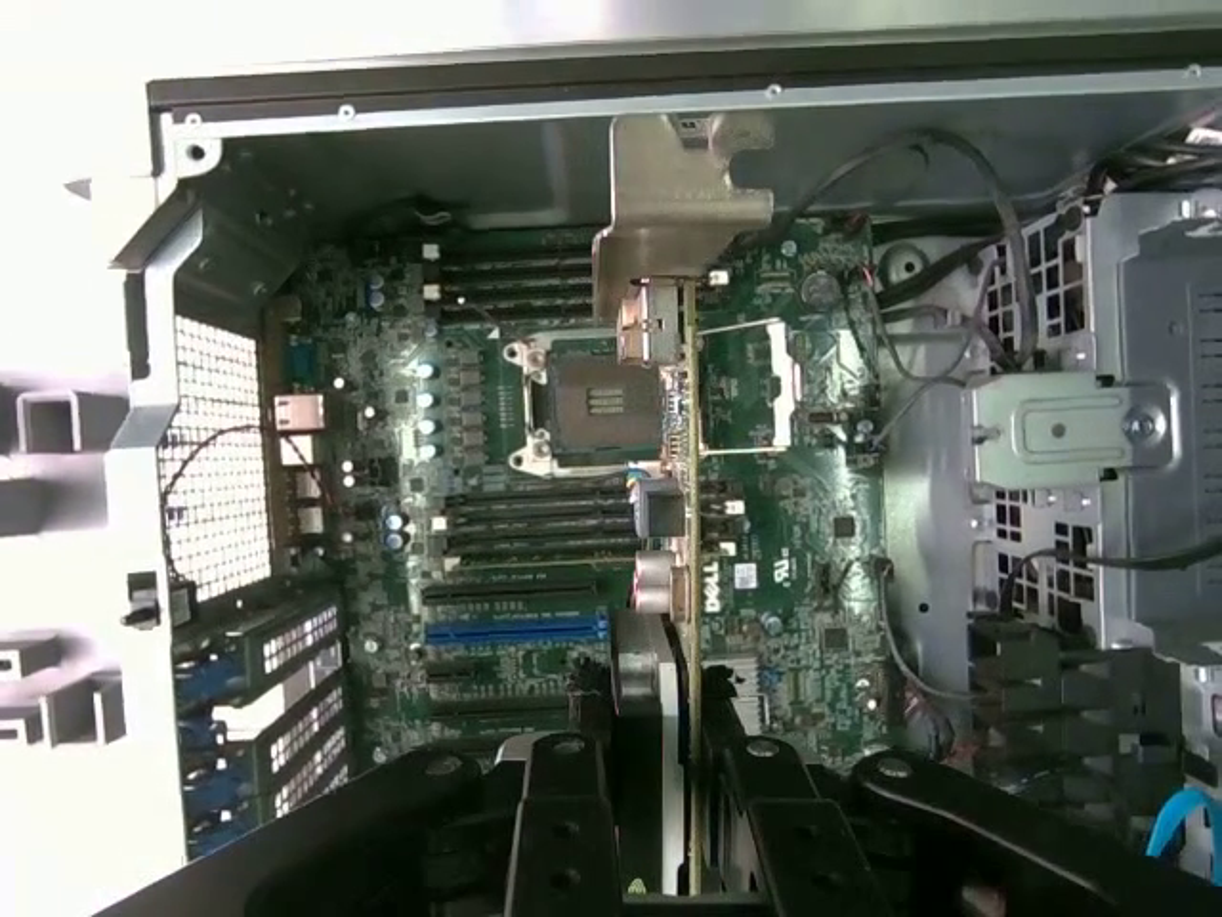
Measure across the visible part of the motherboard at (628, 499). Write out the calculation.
Physical span ≈ 30.8 cm
Opposite edges: (290, 510), (881, 491)
Apparent span = √((881 − 290)² + (510 − 491)²) = 591 px
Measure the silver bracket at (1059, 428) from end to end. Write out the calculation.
Physical span ≈ 8.5 cm
Opposite edges: (973, 434), (1169, 422)
Apparent span = √((1169 − 973)² + (434 − 422)²) = 196 px
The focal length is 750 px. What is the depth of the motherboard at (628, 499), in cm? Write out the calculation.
Depth = focal length × physical span / apparent span = 750 × 30.8 / 591 = 39.1 cm
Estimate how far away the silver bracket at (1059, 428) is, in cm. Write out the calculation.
Depth = focal length × physical span / apparent span = 750 × 8.5 / 196 = 32.5 cm
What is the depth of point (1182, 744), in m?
0.314
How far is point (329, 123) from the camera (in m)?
0.243
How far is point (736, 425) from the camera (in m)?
0.395
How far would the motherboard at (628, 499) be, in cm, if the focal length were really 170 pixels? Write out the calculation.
Depth = focal length × physical span / apparent span = 170 × 30.8 / 591 = 8.9 cm
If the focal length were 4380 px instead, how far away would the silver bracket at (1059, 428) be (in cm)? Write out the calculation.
Depth = focal length × physical span / apparent span = 4380 × 8.5 / 196 = 189.9 cm
